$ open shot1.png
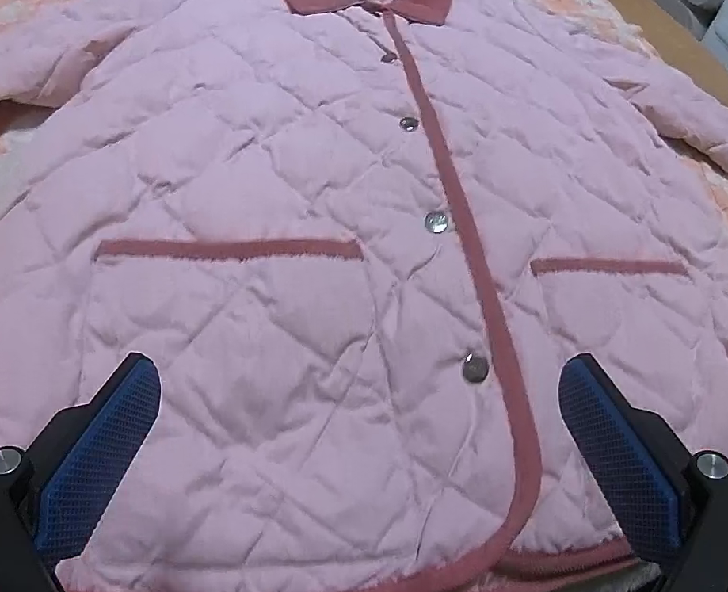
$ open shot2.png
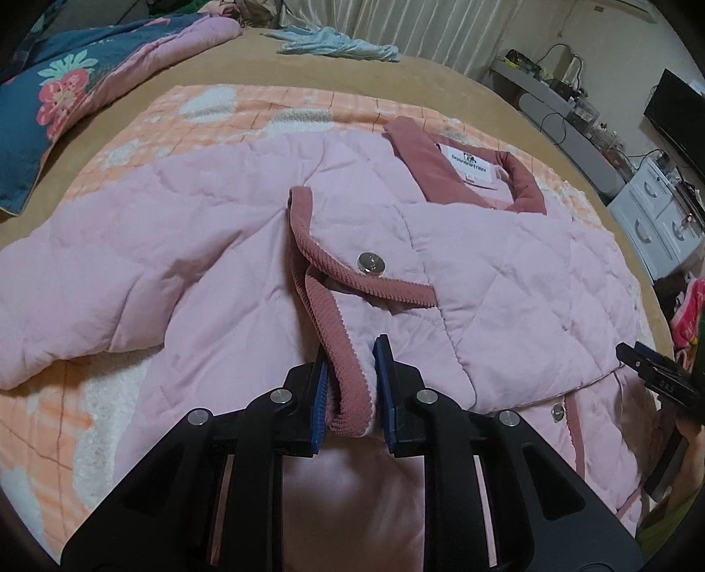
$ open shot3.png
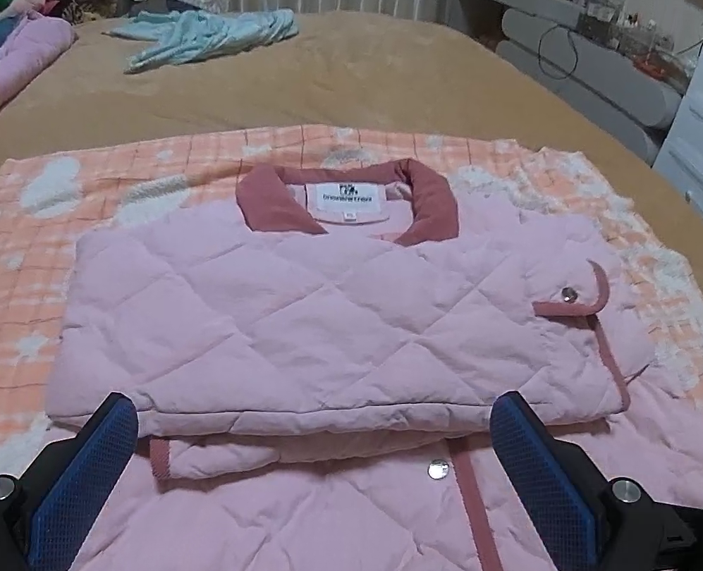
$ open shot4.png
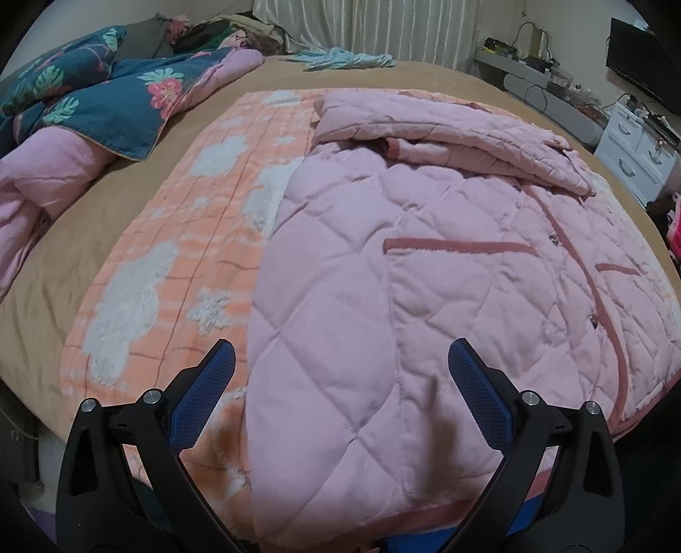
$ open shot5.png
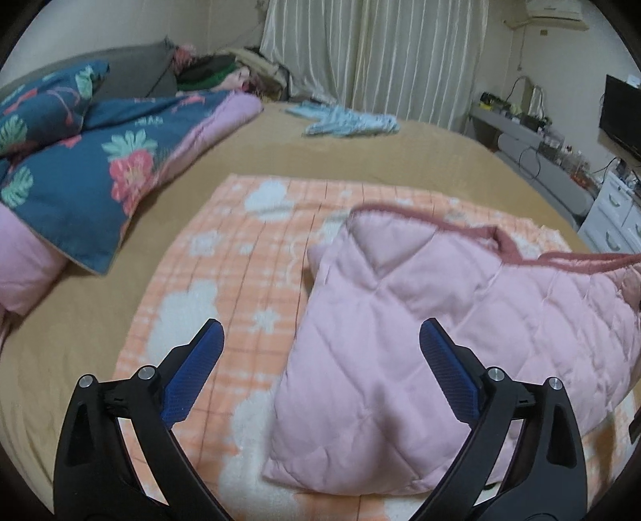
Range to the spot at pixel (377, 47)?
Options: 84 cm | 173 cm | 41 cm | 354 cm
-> 173 cm
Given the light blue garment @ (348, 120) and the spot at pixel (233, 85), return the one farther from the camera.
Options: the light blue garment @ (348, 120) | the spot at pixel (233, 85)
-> the spot at pixel (233, 85)
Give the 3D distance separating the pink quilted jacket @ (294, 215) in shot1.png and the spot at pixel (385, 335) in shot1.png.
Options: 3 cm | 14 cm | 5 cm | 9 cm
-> 9 cm
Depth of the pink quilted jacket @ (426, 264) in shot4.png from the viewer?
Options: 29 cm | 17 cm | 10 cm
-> 17 cm
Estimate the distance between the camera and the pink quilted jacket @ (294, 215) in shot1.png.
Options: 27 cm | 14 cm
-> 27 cm
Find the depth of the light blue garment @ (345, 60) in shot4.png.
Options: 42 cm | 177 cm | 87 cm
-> 87 cm
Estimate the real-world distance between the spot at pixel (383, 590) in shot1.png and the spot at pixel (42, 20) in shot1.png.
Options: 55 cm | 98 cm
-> 55 cm
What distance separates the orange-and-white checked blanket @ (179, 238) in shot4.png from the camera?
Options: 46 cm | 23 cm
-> 23 cm
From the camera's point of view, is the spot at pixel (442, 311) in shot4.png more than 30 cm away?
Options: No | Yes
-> No
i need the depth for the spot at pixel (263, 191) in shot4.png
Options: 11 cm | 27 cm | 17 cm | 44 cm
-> 27 cm
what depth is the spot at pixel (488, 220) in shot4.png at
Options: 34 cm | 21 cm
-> 21 cm
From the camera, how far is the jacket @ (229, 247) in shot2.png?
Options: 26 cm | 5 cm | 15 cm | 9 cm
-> 15 cm
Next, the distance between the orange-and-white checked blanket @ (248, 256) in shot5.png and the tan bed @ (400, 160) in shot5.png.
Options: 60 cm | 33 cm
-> 60 cm
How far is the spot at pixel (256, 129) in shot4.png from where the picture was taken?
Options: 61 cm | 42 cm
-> 42 cm
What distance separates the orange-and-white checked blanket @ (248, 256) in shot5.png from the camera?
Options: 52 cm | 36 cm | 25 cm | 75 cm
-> 36 cm
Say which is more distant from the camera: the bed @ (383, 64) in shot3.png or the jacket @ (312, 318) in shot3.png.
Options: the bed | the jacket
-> the bed
